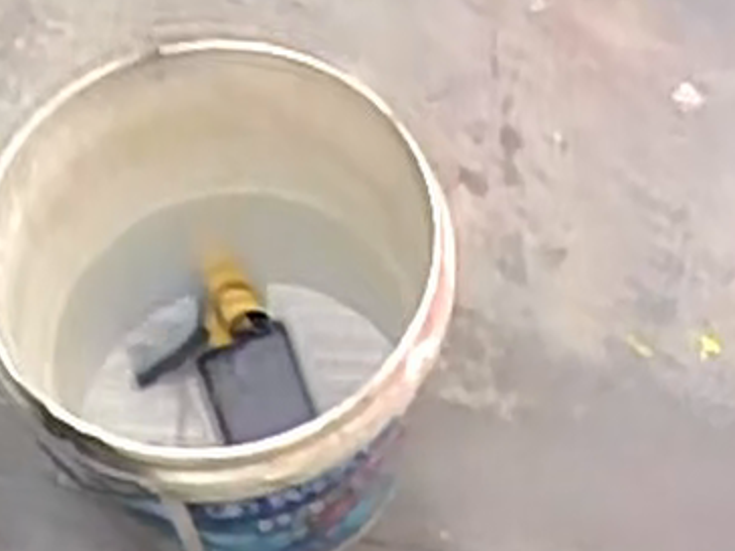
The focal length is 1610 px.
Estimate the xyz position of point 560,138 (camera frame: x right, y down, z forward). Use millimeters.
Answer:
(182, -129, 1515)

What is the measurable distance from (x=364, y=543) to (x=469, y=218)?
0.325 meters

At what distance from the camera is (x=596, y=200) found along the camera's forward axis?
4.852 feet

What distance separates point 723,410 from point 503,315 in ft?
0.684

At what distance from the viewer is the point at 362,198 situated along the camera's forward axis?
4.101ft

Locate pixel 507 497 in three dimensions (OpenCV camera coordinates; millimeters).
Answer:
(119, 188, 1363)

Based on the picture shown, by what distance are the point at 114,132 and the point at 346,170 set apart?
179 mm

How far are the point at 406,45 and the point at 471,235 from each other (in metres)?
0.214

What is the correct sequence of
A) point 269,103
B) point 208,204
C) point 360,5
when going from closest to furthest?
point 269,103, point 208,204, point 360,5

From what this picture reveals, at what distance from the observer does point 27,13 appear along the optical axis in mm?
1618

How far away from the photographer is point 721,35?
160.1 cm

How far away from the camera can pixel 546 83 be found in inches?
60.32

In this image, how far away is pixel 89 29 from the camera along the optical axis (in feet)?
5.311

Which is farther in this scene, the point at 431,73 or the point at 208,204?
the point at 431,73

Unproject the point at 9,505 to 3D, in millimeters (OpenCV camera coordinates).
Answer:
(-300, 193, 1366)

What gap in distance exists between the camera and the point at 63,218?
119.2 centimetres

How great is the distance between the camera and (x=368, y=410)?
103.0 centimetres

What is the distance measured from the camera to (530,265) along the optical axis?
1.441 meters

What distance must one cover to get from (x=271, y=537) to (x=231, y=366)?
0.133m

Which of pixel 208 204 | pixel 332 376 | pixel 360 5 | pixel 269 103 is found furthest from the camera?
pixel 360 5

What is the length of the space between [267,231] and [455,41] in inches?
14.35

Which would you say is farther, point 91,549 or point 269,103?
point 91,549

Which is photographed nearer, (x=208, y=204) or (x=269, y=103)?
(x=269, y=103)
